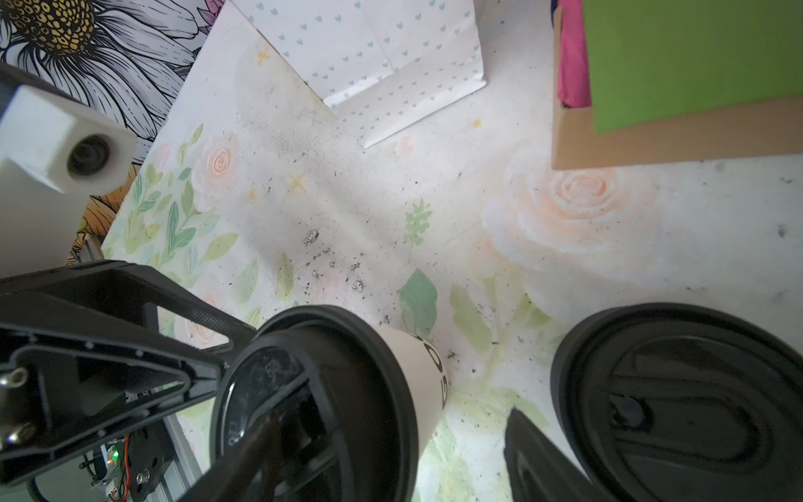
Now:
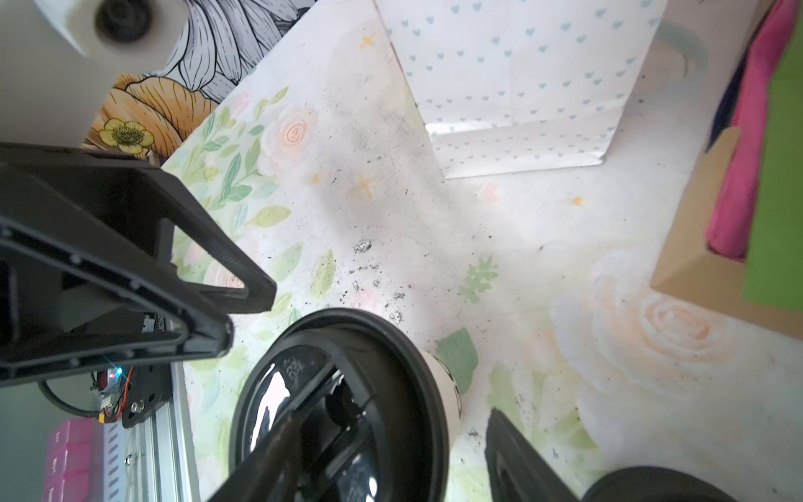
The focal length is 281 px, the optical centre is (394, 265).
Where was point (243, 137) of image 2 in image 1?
[173, 185]
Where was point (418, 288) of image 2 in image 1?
[369, 253]
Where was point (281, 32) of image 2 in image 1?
[182, 77]
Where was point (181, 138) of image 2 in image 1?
[114, 210]
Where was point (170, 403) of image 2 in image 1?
[175, 460]
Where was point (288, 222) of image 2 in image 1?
[238, 245]
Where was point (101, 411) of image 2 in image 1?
[108, 499]
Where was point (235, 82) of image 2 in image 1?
[152, 139]
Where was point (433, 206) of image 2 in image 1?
[362, 176]
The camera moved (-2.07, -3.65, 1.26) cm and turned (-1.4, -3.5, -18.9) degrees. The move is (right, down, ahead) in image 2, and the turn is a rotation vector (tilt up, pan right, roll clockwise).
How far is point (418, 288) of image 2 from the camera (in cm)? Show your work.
Same point in image 1: (369, 253)
Lens distortion: small
Without the rotation = (369, 253) rotated by (1.4, 3.5, 18.9) degrees = (392, 242)
Disparity in y = 242 - 288 = -46 px
Pixels from centre = 242 - 265 = -23 px
Depth = (focal length · move down - pixels from centre · move ahead) / disparity = (281 · (-3.65) - (-23) · 1.26) / (-46) = (-1025.65 - (-28.98)) / (-46) = -996.67 / (-46) = 21.7 cm
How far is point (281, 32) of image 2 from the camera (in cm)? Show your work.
Same point in image 1: (182, 77)
Lens distortion: small, but non-square pixels can throw off triangulation
Depth by eye ≈ 45.8 cm
